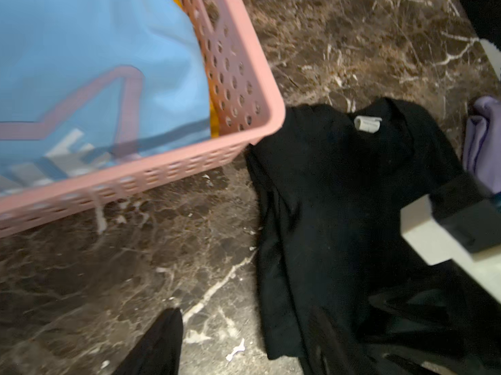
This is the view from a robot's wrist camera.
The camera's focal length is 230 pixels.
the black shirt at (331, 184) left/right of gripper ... right
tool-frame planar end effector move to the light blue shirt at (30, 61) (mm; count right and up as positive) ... (-140, 90)
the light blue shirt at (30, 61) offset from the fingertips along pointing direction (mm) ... 105
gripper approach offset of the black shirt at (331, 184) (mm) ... 155
